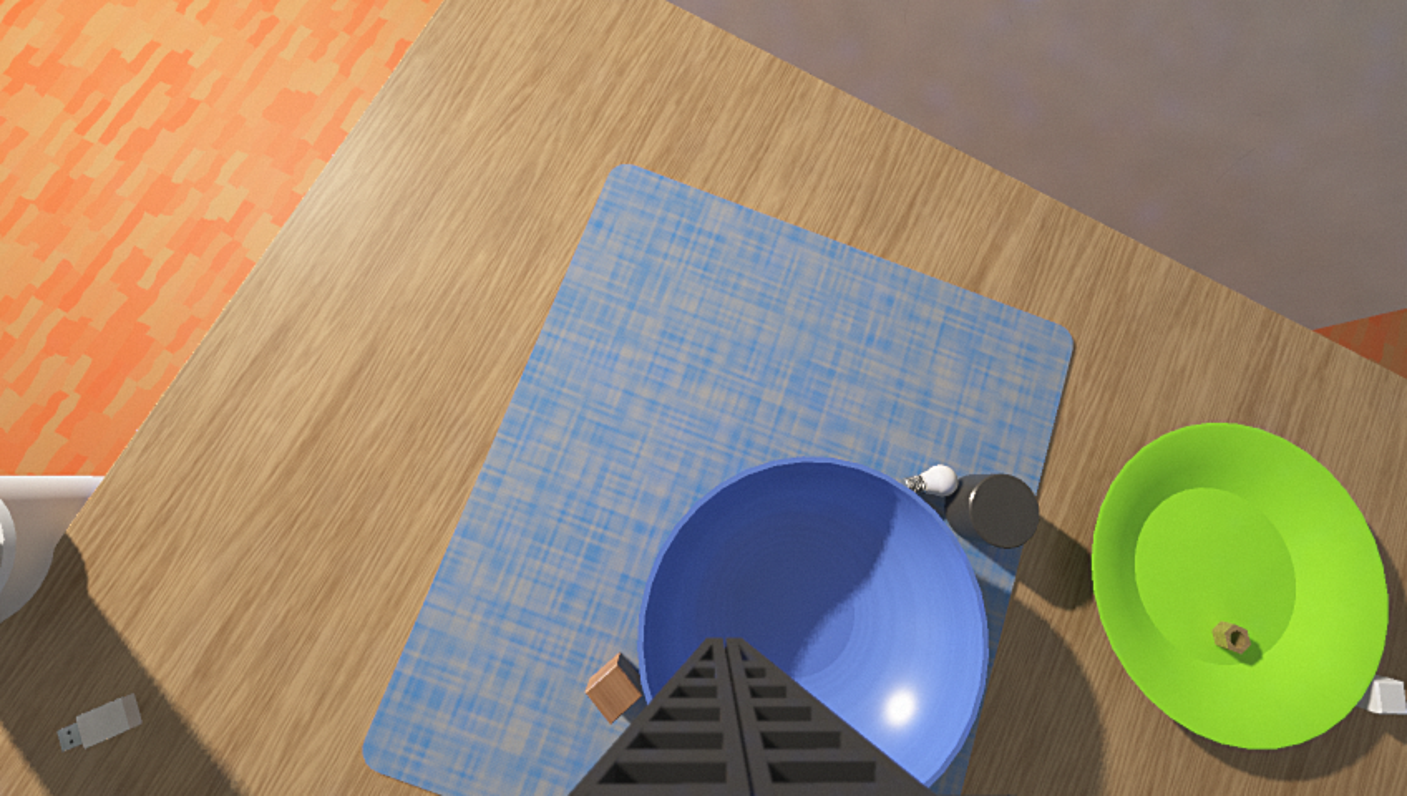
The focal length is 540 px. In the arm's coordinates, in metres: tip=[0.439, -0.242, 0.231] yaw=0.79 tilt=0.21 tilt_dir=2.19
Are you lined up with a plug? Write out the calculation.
Plug: pixel (102, 723)
Going straight down, the gripper lands at: (691, 556)
Offset right in the image ~ -0.325 m
Offset up in the image ~ -0.091 m
Image right, in the arm's axes = (cos(yaw), sin(yaw)) = (cos(0.79), sin(0.79)) = (0.704, 0.710)
Image up, in the arm's axes = (-sin(yaw), cos(yaw)) = (-0.710, 0.704)
Move = offset right * image right + offset up * image up = -0.325 * (0.704, 0.710) + (-0.091) * (-0.710, 0.704) = (-0.164, -0.295) m
Target = tip + move = (0.439, -0.242) + (-0.164, -0.295) = (0.275, -0.537) m
Length of the move = sqrt((-0.164)**2 + (-0.295)**2) = 0.338 m
Lined up (within 0.02 m)? 0.338 >= 0.02, so no
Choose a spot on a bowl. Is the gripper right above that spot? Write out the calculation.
Bowl: pixel (830, 601)
Going straight down, the gripper lands at: (691, 556)
Offset right in the image ~ 0.088 m
Offset up in the image ~ -0.029 m
Image right, in the arm's axes = (cos(yaw), sin(yaw)) = (cos(0.79), sin(0.79)) = (0.704, 0.710)
Image up, in the arm's axes = (-sin(yaw), cos(yaw)) = (-0.710, 0.704)
Move = offset right * image right + offset up * image up = 0.088 * (0.704, 0.710) + (-0.029) * (-0.710, 0.704) = (0.083, 0.042) m
Target = tip + move = (0.439, -0.242) + (0.083, 0.042) = (0.522, -0.200) m
Length of the move = sqrt(0.083**2 + 0.042**2) = 0.093 m
Lined up (within 0.02 m)? 0.093 >= 0.02, so no
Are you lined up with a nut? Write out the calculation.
Nut: pixel (1236, 637)
Going straight down, the gripper lands at: (691, 556)
Offset right in the image ~ 0.355 m
Offset up in the image ~ -0.053 m
Image right, in the arm's axes = (cos(yaw), sin(yaw)) = (cos(0.79), sin(0.79)) = (0.704, 0.710)
Image up, in the arm's axes = (-sin(yaw), cos(yaw)) = (-0.710, 0.704)
Move = offset right * image right + offset up * image up = 0.355 * (0.704, 0.710) + (-0.053) * (-0.710, 0.704) = (0.288, 0.215) m
Target = tip + move = (0.439, -0.242) + (0.288, 0.215) = (0.727, -0.027) m
Length of the move = sqrt(0.288**2 + 0.215**2) = 0.359 m
Lined up (within 0.02 m)? 0.359 >= 0.02, so no
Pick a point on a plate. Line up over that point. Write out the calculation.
Plate: pixel (1248, 569)
Going straight down, the gripper lands at: (691, 556)
Offset right in the image ~ 0.375 m
Offset up in the image ~ -0.012 m
Image right, in the arm's axes = (cos(yaw), sin(yaw)) = (cos(0.79), sin(0.79)) = (0.704, 0.710)
Image up, in the arm's axes = (-sin(yaw), cos(yaw)) = (-0.710, 0.704)
Move = offset right * image right + offset up * image up = 0.375 * (0.704, 0.710) + (-0.012) * (-0.710, 0.704) = (0.273, 0.258) m
Target = tip + move = (0.439, -0.242) + (0.273, 0.258) = (0.712, 0.016) m
Length of the move = sqrt(0.273**2 + 0.258**2) = 0.376 m
Lined up to begin with (within 0.02 m)? 0.376 >= 0.02, so no
